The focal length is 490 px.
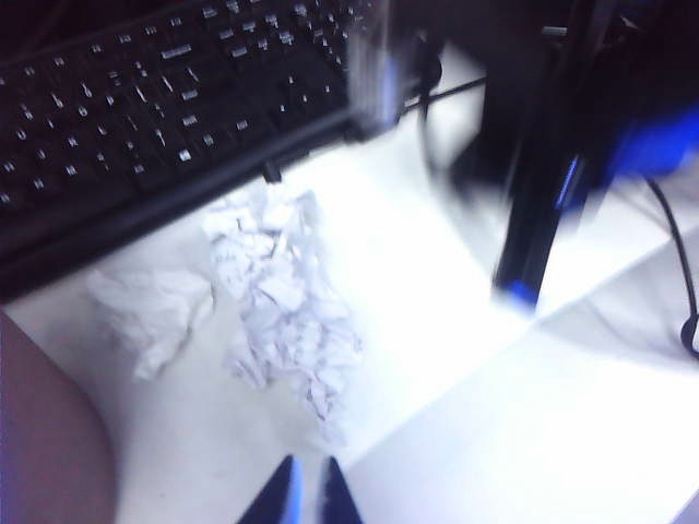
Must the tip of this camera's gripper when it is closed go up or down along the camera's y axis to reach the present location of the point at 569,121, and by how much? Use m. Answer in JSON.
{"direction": "up", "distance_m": 0.086}

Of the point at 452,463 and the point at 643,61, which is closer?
the point at 643,61

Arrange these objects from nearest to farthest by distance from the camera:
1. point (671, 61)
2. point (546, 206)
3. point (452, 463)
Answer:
point (671, 61) < point (546, 206) < point (452, 463)

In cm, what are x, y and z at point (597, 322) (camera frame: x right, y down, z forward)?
(15.0, 3.7, 31.2)

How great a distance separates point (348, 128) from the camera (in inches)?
13.88

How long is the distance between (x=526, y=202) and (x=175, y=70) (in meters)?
0.268

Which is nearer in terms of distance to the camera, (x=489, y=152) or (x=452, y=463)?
(x=489, y=152)

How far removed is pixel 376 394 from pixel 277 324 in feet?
0.227

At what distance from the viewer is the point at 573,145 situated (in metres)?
0.173

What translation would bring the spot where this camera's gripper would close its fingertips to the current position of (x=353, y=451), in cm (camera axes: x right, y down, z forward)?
(0.6, 6.0, 16.4)

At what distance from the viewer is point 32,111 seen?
310 mm

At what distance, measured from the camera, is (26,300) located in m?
0.281

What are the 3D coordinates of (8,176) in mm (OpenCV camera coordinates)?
(-204, -51, 289)

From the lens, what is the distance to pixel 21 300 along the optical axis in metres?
0.281

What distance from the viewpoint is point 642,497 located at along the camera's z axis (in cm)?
27.0

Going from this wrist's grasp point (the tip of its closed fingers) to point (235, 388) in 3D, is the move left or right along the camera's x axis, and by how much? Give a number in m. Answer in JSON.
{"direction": "left", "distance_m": 0.057}

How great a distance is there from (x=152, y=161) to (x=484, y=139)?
0.697ft

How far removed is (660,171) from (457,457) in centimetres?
17.1

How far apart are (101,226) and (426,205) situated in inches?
7.98

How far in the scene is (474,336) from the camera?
0.971 feet

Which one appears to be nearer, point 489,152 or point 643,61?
point 643,61

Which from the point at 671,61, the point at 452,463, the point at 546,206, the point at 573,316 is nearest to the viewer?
the point at 671,61

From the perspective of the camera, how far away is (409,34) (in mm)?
179

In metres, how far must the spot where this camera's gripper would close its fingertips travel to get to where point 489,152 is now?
0.140

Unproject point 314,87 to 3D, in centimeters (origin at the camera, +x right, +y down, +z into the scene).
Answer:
(-3.2, -12.5, 35.5)

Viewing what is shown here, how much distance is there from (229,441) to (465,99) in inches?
11.83

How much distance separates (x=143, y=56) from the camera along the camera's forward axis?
34.2cm
